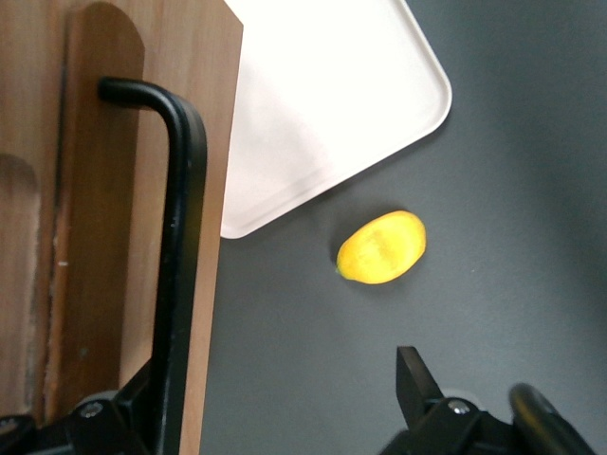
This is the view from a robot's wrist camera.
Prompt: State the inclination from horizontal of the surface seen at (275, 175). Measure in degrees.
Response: 0 degrees

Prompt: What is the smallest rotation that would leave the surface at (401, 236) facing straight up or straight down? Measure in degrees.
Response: 10 degrees

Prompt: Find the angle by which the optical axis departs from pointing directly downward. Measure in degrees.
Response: 13 degrees

